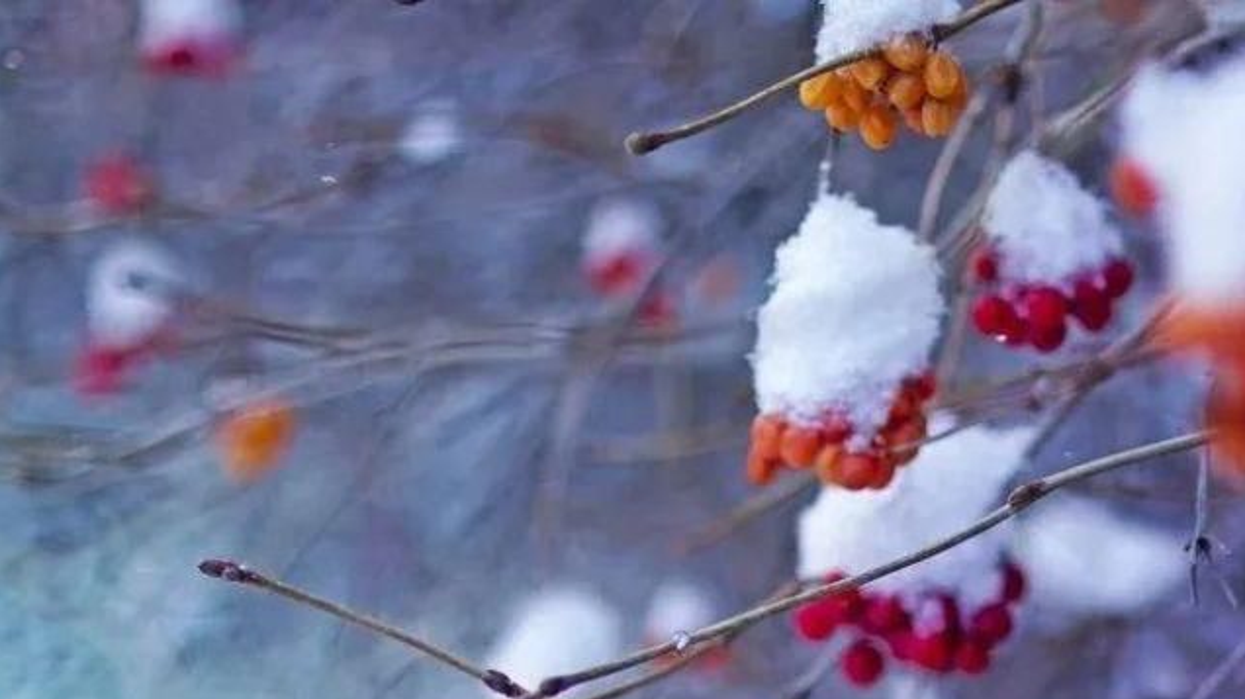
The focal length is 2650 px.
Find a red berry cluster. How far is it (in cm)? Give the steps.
Position in the image: (913, 629)
Edges: (795, 631), (1011, 623)
Size in pixels = √((1011 - 795)² + (631 - 623)²) = 216 px
True size ≈ 5.3 cm
Distance from the camera = focal length · true size / size in pixels = 2650 · 5.3 / 216 = 65.0 cm
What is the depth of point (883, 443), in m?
0.623
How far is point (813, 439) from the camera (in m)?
0.620
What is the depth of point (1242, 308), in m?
0.552
